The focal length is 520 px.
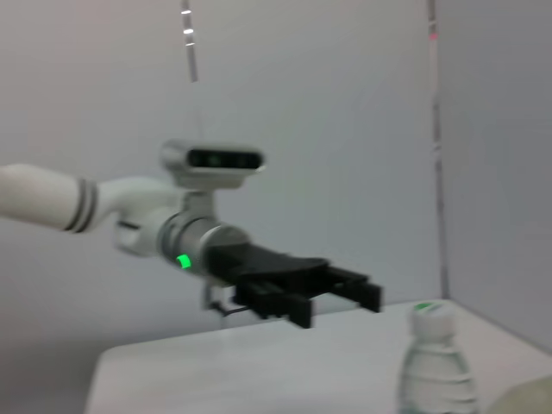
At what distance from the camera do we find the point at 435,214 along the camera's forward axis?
0.94 metres

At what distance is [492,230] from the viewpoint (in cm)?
80.2

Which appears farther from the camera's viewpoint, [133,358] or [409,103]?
[409,103]

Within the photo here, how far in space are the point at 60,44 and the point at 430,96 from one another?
23.60 inches

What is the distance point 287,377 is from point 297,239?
0.892ft

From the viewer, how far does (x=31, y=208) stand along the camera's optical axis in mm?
509

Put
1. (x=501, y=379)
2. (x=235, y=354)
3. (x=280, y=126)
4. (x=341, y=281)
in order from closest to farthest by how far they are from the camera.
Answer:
(x=341, y=281)
(x=501, y=379)
(x=235, y=354)
(x=280, y=126)

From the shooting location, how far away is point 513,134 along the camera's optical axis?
72.5 centimetres

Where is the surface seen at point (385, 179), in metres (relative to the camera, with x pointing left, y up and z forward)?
(-0.180, 0.050, 0.911)

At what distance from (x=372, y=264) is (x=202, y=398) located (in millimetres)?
404

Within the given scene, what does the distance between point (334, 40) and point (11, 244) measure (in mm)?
604

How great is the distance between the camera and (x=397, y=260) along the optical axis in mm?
940

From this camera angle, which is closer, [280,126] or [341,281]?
[341,281]

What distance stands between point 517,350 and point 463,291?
0.609 feet

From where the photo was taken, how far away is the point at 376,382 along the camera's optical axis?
0.67m

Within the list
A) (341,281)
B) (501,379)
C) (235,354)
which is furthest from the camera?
(235,354)

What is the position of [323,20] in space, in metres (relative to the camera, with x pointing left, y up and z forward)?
(-0.068, 0.305, 0.851)

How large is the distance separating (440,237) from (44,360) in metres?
0.70

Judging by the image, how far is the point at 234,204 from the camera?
0.88 metres

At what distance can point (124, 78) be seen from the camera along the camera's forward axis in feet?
2.68

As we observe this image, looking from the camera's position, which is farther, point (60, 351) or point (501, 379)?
point (60, 351)

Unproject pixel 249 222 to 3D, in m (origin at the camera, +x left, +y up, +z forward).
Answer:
(0.055, -0.023, 0.889)

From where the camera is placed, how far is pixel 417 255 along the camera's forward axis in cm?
94.5
